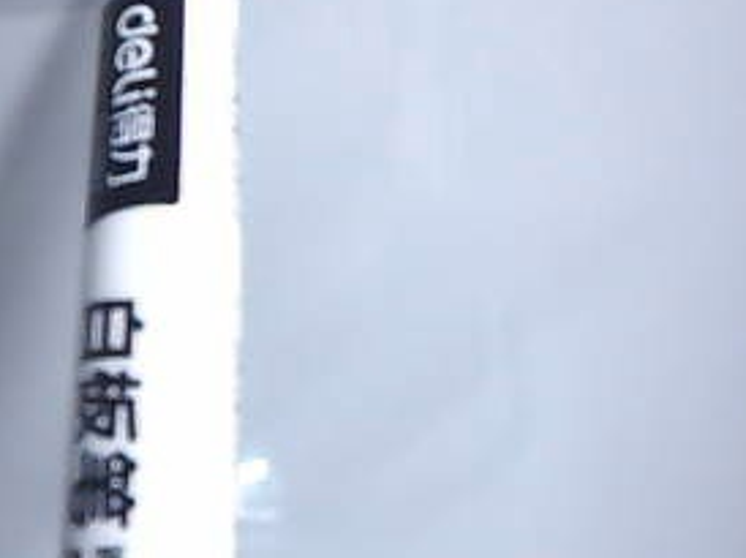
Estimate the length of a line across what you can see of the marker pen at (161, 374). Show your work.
Real span ≈ 1.4 cm
Opposite edges: (80, 368), (235, 380)
Span in pixels = √((235 − 80)² + (380 − 368)²) = 155 px
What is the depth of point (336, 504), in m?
0.297
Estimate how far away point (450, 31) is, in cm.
19.8
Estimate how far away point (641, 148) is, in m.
0.212
